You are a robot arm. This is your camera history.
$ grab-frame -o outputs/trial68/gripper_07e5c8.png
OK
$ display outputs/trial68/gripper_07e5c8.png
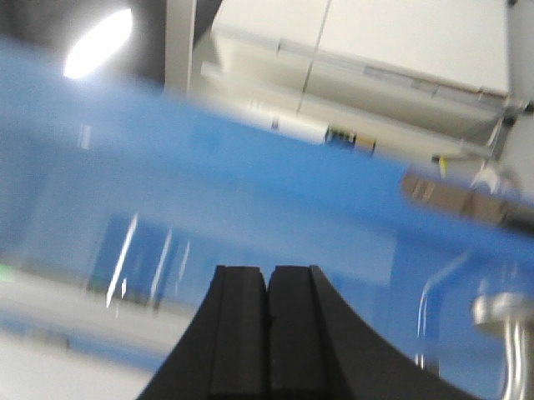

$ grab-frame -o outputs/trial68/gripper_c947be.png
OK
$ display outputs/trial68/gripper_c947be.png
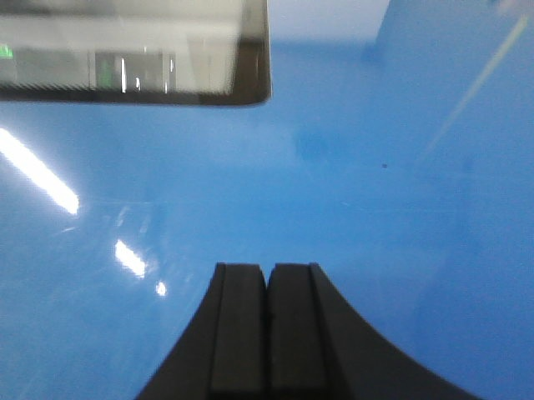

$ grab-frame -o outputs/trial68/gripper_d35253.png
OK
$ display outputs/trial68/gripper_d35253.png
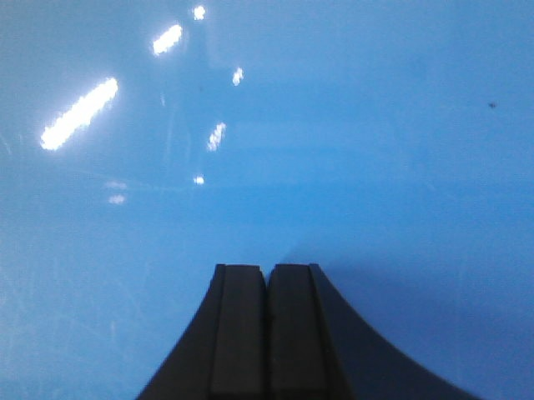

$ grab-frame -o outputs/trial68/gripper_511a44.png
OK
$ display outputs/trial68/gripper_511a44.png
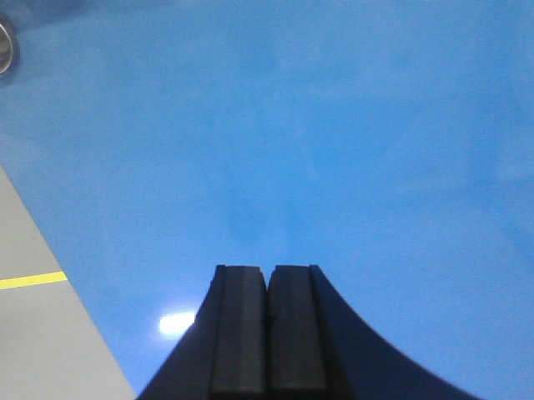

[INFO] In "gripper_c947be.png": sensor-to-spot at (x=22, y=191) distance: 26 cm.
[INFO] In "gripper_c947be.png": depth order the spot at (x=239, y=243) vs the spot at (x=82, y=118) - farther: The spot at (x=82, y=118).
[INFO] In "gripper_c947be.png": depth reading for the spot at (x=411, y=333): 22 cm.
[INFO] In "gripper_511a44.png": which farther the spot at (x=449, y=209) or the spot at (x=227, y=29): The spot at (x=449, y=209).
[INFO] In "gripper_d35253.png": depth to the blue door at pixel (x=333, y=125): 14 cm.
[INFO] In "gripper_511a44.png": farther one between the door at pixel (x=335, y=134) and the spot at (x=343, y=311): The door at pixel (x=335, y=134).
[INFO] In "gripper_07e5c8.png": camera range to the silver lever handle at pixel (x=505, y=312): 24 cm.
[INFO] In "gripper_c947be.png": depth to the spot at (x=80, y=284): 23 cm.
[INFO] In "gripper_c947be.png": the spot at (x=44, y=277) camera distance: 23 cm.
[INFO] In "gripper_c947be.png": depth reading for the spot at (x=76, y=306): 22 cm.
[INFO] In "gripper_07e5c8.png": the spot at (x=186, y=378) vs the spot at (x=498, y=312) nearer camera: The spot at (x=186, y=378).
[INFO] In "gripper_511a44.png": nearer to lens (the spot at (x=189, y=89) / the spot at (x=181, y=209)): The spot at (x=189, y=89).
